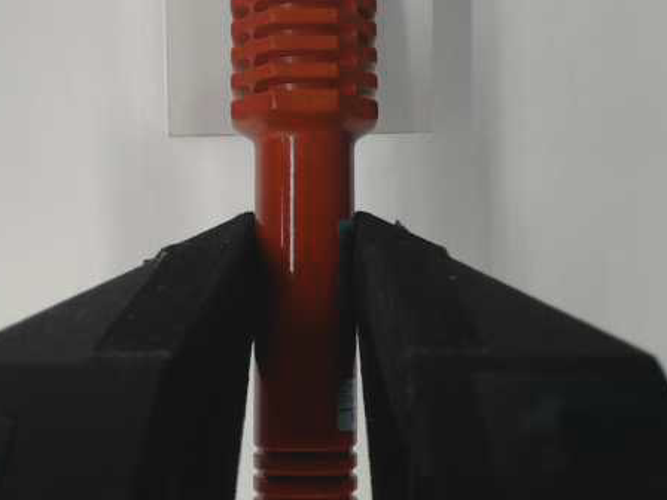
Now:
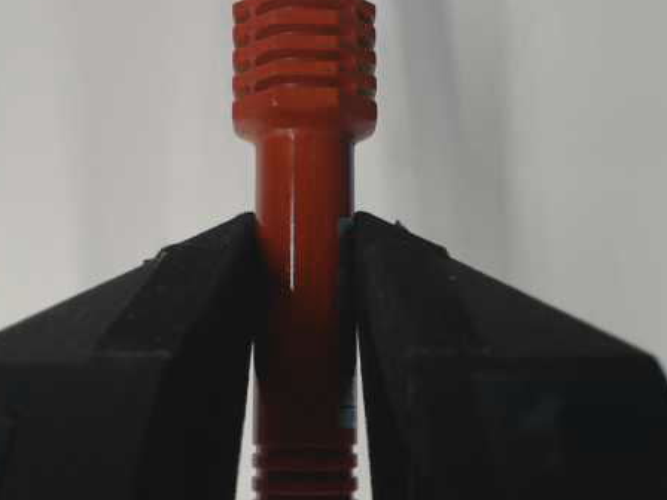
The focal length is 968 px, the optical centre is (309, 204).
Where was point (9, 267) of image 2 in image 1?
hidden
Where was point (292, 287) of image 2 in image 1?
moved
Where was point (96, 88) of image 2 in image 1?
hidden
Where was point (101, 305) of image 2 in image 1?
on the gripper
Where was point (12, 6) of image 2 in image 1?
[8, 239]
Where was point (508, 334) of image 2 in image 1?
on the gripper
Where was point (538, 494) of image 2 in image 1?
on the gripper
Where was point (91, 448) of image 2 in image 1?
on the gripper
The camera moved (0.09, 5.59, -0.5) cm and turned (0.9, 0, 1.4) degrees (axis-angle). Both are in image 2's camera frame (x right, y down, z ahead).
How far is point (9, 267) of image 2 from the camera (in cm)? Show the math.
In image 1: hidden, so can't triangulate
Depth ≈ 21.9 cm
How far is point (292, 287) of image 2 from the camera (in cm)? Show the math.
In image 1: it moved, so can't triangulate
Depth ≈ 15.2 cm
